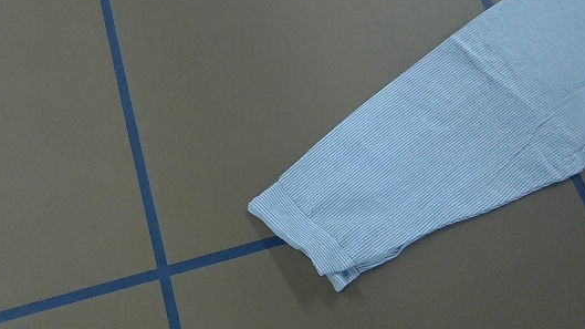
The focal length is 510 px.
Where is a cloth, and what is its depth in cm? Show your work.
Pixel: (484, 124)
Opposite edges: (413, 66), (502, 204)
Span in the image = sqrt((502 - 413)^2 + (204 - 66)^2) = 164 px
Physical span: about 16.2 cm
Distance from the camera = focal length * physical span / span in the image = 510 * 16.2 / 164 = 50.4 cm
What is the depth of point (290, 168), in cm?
49.9
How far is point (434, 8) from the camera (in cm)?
55.4
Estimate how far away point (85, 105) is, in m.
0.530
